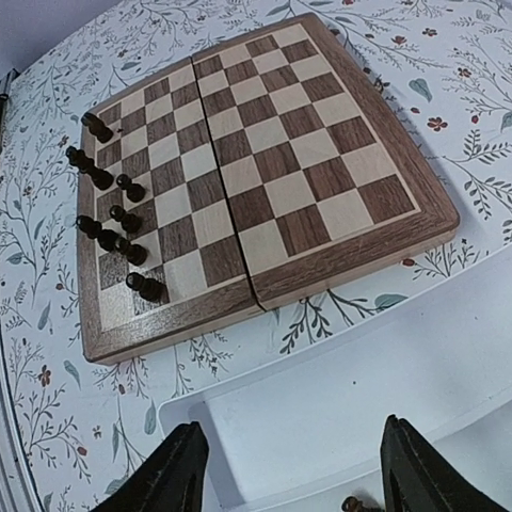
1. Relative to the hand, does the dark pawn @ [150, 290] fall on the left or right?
left
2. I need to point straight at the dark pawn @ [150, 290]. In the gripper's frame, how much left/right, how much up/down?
left: 9.4 centimetres / down: 3.7 centimetres
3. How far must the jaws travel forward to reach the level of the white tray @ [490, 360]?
approx. 9.1 centimetres
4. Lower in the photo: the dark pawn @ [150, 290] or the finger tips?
the finger tips
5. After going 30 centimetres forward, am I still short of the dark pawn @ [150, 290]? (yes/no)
no
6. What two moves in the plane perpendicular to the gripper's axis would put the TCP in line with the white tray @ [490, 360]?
right: 13.0 centimetres / down: 6.1 centimetres
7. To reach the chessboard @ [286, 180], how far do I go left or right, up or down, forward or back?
left: 0.1 centimetres / up: 2.5 centimetres / forward: 19.1 centimetres
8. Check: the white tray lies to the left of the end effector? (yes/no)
no
